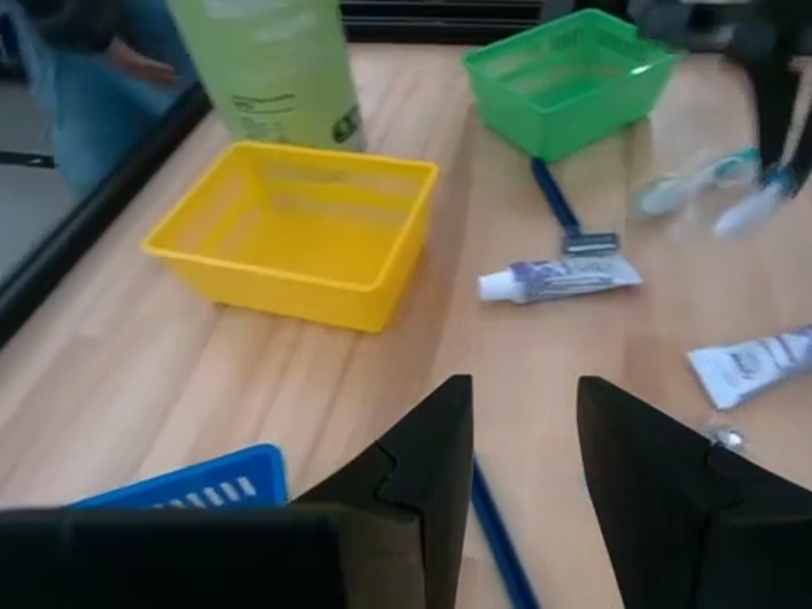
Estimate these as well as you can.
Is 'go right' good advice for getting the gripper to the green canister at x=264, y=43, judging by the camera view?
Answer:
no
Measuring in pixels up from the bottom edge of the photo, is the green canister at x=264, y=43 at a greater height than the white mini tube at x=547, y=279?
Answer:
yes
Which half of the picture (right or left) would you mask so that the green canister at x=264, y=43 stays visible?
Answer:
right
